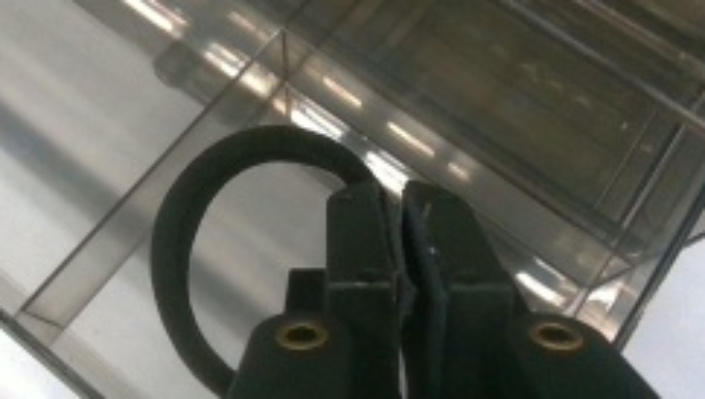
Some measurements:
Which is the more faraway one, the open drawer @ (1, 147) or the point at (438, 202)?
the open drawer @ (1, 147)
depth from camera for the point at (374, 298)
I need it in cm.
~8 centimeters
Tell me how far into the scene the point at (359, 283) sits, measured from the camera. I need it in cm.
~8 centimeters
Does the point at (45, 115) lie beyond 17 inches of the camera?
no
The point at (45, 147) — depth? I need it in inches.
~8 inches
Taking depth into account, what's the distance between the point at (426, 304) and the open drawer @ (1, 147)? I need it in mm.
~166 millimeters
